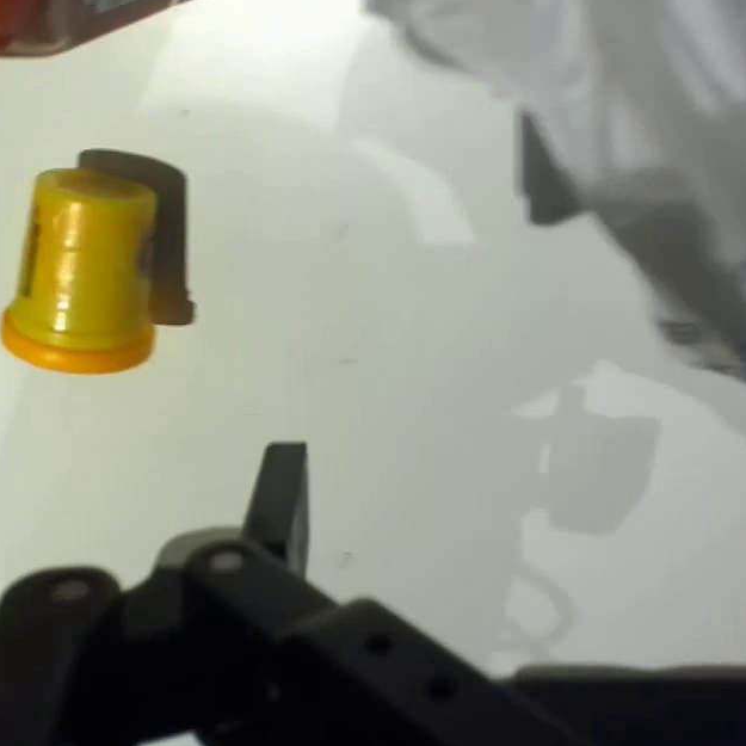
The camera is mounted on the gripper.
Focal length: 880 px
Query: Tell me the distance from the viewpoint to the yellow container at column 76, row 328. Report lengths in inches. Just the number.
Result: 10.7
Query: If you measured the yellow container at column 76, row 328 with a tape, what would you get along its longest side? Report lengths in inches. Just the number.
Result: 2.5
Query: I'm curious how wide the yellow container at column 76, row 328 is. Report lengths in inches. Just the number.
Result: 1.5
